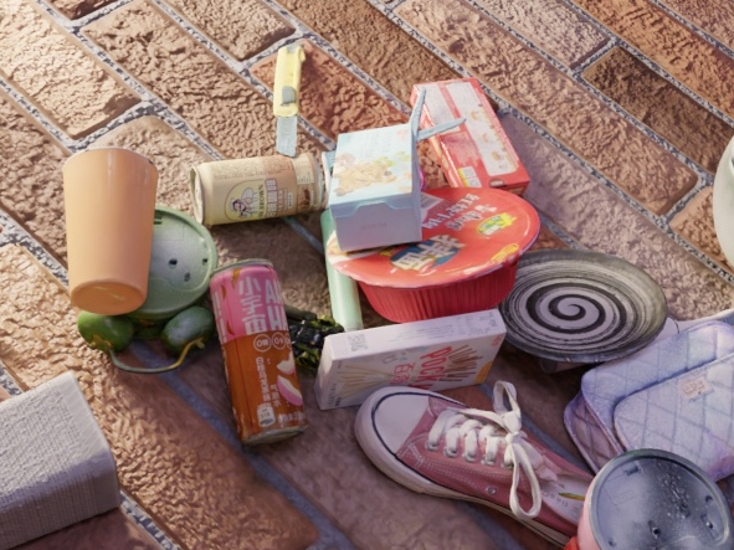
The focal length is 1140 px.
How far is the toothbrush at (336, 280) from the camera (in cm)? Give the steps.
Edges: (325, 152), (349, 331)
Actual span across the view ≈ 17.1 cm
Apparent span = √((349 - 325)² + (331 - 152)²) = 181 px
Distance = focal length · actual span / apparent span = 1140 · 17.1 / 181 = 107.7 cm
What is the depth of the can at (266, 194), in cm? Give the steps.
Edges: (192, 196), (324, 178)
Actual span across the view ≈ 12.5 cm
Apparent span = √((324 - 192)² + (196 - 178)²) = 133 px
Distance = focal length · actual span / apparent span = 1140 · 12.5 / 133 = 107.1 cm
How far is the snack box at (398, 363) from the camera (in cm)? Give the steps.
Edges: (316, 374), (501, 344)
Actual span across the view ≈ 16.2 cm
Apparent span = √((501 - 316)² + (374 - 344)²) = 187 px
Distance = focal length · actual span / apparent span = 1140 · 16.2 / 187 = 98.8 cm
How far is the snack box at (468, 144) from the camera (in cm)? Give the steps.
Edges: (458, 78), (516, 193)
Actual span across the view ≈ 13.5 cm
Apparent span = √((516 - 458)² + (193 - 78)²) = 129 px
Distance = focal length · actual span / apparent span = 1140 · 13.5 / 129 = 119.3 cm
